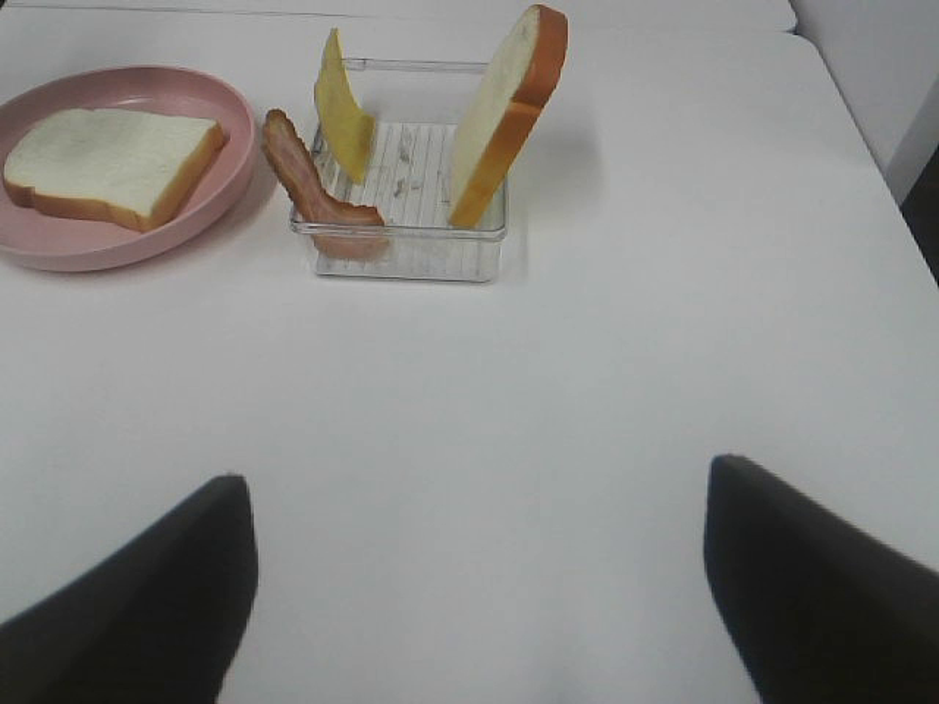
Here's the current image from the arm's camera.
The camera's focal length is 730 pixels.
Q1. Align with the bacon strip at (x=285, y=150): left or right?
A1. The answer is left.

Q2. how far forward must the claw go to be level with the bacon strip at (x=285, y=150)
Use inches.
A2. Approx. 13.6 inches.

